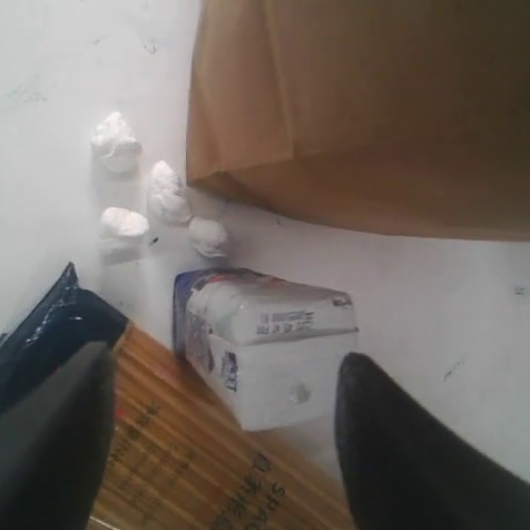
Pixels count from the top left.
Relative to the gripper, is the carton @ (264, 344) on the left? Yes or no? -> No.
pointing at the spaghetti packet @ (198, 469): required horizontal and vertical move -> Left by 1cm / down by 11cm.
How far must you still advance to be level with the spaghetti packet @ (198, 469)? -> ~10cm.
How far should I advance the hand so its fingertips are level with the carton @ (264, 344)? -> ~4cm.
